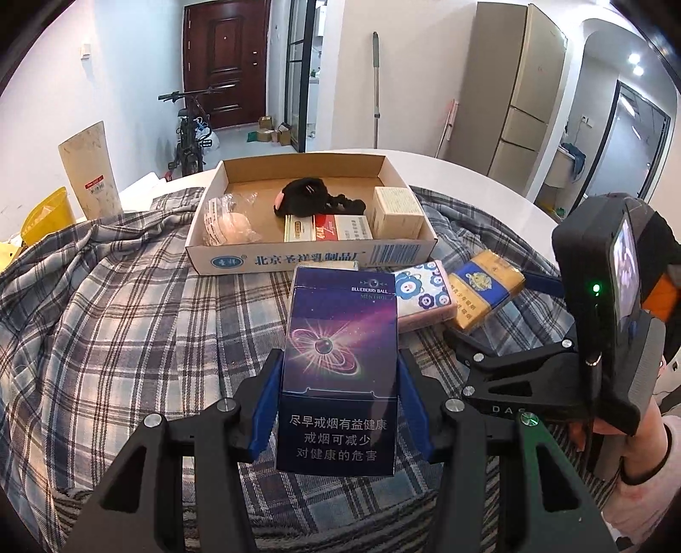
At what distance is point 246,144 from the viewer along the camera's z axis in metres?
2.571

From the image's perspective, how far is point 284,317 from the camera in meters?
0.212

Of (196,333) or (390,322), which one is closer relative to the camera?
(390,322)

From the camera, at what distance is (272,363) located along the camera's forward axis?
101mm

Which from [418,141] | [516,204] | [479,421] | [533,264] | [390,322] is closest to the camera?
[479,421]

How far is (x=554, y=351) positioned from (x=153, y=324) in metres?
0.308

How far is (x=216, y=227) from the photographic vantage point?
21.7 cm

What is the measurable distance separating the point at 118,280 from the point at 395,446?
30.5 cm

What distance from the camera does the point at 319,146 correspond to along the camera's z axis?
5.164 ft

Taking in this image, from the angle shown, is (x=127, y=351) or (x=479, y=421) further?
(x=127, y=351)

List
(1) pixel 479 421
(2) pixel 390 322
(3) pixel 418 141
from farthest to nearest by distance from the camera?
(3) pixel 418 141 → (2) pixel 390 322 → (1) pixel 479 421

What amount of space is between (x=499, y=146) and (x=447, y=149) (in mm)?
482

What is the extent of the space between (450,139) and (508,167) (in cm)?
48.9

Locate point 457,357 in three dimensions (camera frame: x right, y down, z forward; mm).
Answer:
(85, 51, 172)

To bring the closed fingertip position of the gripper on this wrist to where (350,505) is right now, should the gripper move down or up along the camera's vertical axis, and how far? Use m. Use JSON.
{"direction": "down", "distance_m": 0.099}

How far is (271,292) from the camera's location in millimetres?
229

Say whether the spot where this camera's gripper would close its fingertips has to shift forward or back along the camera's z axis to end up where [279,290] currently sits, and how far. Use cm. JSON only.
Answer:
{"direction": "forward", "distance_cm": 10.0}

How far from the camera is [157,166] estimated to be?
160.7 centimetres

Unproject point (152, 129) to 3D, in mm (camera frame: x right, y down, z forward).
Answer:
(-1519, -1272, 1404)

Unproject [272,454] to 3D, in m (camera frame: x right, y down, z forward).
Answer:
(-0.043, 0.106, 0.137)

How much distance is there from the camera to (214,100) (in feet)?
8.894

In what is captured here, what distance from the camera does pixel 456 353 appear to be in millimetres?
171

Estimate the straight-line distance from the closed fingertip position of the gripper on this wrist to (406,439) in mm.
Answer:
84

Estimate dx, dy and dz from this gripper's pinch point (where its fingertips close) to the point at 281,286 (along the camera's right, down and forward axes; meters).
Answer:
(-0.053, -0.036, 0.104)

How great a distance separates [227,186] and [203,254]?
0.558 ft

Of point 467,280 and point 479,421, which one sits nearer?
point 479,421

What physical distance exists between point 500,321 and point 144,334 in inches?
12.96
